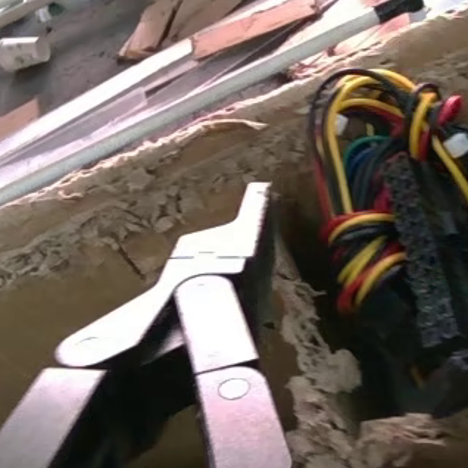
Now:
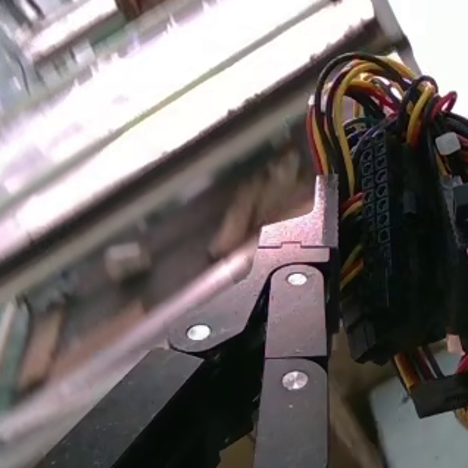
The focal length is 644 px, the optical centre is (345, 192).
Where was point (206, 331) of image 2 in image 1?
on the gripper
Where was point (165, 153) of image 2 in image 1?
out of view
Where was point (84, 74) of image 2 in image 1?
out of view
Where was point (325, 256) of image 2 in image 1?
on the gripper
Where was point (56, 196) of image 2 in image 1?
out of view
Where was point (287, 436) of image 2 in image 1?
on the gripper
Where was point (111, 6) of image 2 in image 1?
out of view
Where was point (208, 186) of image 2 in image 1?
out of view
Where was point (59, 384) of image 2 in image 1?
out of view
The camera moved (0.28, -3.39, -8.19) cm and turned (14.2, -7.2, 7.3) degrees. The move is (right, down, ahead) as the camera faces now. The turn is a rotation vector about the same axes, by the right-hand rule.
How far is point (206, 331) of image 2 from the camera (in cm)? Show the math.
Match in image 1: it moves with the camera, so can't triangulate
Depth by eye ≈ 9.8 cm
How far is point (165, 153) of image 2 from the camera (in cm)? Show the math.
Match in image 1: out of view, so can't triangulate
Depth by eye ≈ 97.1 cm
